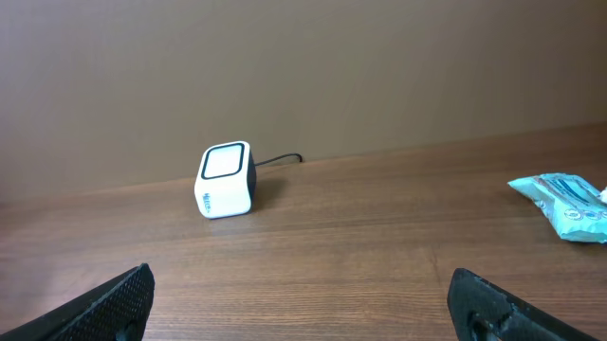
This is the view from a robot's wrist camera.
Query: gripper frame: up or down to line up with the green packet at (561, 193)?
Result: down
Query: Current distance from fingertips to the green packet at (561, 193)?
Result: 38.5cm
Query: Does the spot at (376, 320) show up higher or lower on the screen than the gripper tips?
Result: lower
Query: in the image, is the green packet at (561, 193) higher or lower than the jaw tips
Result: higher
